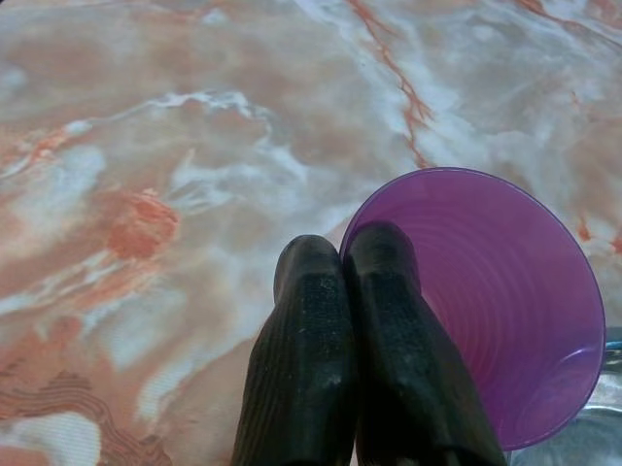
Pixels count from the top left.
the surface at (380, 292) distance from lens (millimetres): 70
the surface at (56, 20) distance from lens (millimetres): 278
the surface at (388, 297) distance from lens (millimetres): 68
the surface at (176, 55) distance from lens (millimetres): 273
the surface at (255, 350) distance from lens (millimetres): 69
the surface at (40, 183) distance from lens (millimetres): 209
